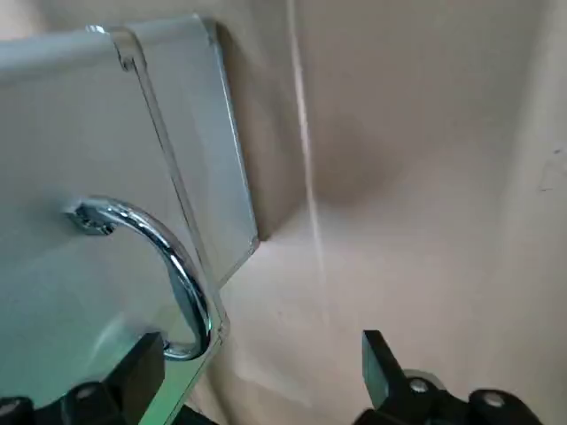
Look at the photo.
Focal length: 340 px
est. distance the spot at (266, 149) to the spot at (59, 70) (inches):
7
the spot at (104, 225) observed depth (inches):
8
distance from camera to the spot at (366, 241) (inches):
13
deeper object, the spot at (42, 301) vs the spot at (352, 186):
spot at (352, 186)
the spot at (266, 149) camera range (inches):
13
